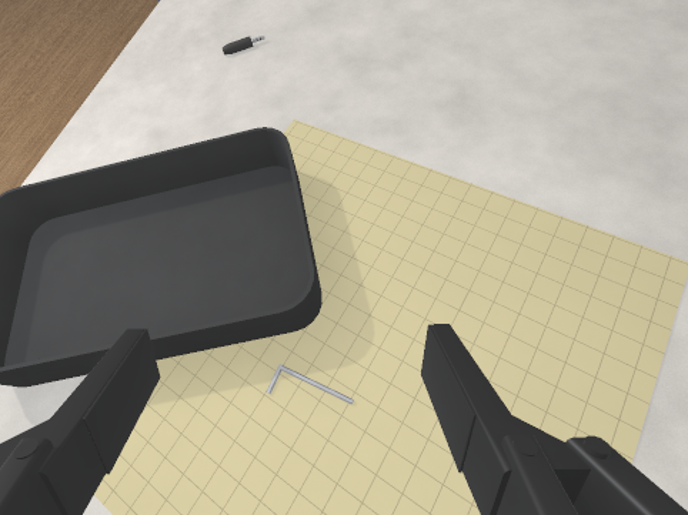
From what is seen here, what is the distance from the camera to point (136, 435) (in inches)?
8.02

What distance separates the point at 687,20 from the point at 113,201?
0.499 m

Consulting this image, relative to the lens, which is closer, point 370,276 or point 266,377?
point 266,377

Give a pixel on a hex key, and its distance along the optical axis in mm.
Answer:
[309,381], 212 mm

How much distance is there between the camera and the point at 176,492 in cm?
19.0

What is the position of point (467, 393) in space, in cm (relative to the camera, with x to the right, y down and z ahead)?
(3.2, 3.6, 9.6)

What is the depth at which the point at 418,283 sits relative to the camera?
9.42 inches

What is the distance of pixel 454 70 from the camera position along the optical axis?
32.7cm

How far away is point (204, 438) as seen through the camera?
202mm

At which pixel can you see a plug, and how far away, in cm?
[240, 44], 35.6 cm

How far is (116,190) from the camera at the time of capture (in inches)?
10.57

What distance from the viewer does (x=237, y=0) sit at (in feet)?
1.330

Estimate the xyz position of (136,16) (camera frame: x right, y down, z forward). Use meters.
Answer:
(-1.039, -1.202, 1.695)

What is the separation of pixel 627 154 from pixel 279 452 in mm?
308

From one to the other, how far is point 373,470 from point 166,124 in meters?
0.332

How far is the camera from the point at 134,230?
0.267 metres

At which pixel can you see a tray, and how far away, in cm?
(137,261), 25.5 cm

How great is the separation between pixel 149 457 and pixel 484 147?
1.030 ft
